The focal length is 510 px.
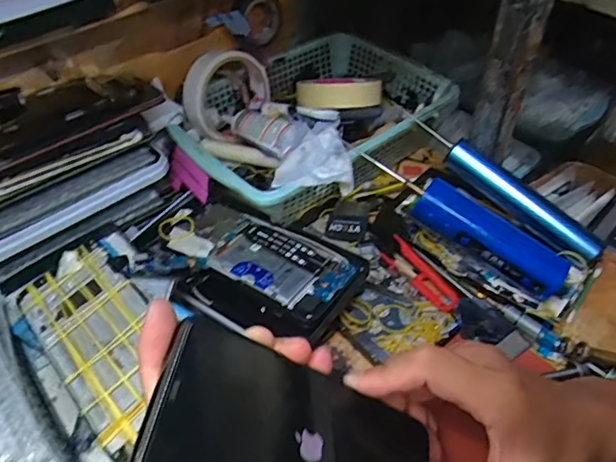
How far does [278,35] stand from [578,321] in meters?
0.415

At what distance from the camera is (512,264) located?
16.08 inches

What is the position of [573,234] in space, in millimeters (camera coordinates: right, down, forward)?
(225, 3, 430)

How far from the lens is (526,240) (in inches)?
16.26

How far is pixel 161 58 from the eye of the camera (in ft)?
1.588

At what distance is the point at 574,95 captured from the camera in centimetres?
78.8

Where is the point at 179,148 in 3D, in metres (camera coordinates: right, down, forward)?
(-0.119, -0.076, 0.466)

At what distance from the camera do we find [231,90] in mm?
542

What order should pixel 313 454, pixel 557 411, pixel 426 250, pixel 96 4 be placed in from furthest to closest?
pixel 426 250
pixel 96 4
pixel 557 411
pixel 313 454

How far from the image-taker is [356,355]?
0.397m

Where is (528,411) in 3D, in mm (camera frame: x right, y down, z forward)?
(111, 91, 255)

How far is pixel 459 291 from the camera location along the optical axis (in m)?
0.419

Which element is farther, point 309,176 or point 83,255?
point 309,176

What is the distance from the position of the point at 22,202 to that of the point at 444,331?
34.6cm

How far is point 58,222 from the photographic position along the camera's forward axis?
412 mm

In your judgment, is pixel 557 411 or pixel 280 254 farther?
pixel 280 254

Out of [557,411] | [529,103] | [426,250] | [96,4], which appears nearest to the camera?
[557,411]

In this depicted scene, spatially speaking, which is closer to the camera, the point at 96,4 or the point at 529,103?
the point at 96,4

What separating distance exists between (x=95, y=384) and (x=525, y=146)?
0.617 meters

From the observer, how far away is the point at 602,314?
41.4cm

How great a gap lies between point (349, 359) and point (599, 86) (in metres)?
0.639

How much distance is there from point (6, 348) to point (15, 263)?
115mm

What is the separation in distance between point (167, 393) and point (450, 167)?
34.7 centimetres
